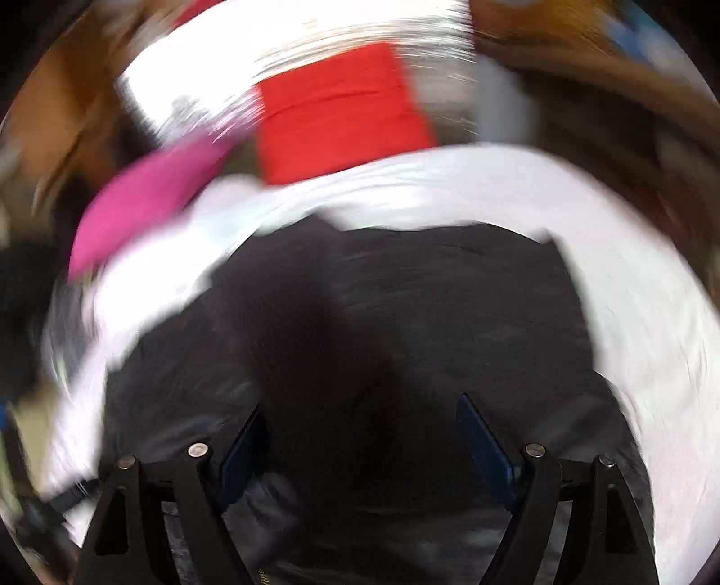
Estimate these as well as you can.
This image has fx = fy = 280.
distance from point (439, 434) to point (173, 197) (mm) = 574
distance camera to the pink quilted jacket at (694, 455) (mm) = No pink quilted jacket visible
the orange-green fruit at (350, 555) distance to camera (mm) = Not in frame
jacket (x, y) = (405, 315)
